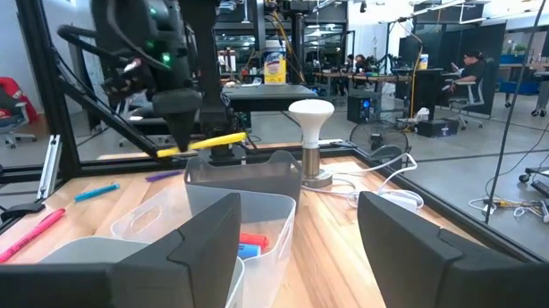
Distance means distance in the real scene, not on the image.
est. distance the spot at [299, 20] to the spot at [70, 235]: 1.3m
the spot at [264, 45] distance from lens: 1.3m
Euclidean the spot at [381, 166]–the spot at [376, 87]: 4.8m
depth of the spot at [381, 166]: 0.7m
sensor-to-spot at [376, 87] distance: 5.0m
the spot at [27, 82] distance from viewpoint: 4.7m
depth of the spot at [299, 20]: 1.4m
